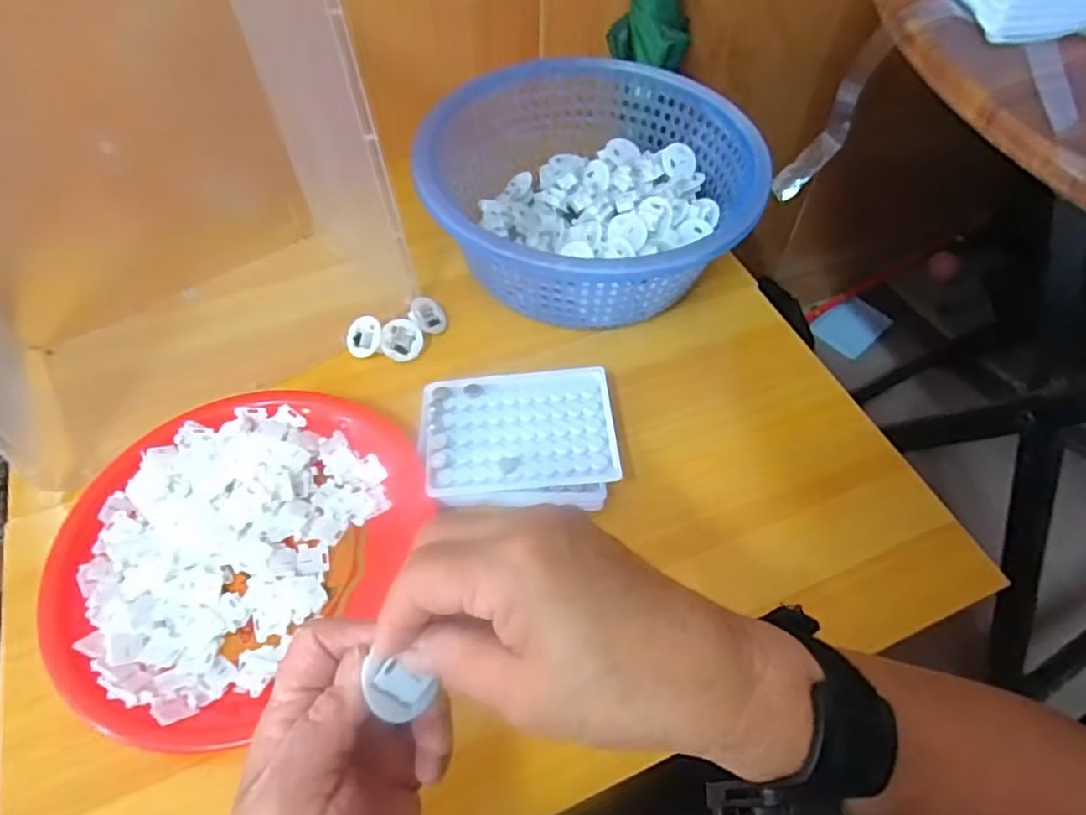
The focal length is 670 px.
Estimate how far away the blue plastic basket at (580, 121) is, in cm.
56.5
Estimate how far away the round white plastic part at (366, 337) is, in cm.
52.5
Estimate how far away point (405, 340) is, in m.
0.525
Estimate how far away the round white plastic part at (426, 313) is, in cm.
54.3
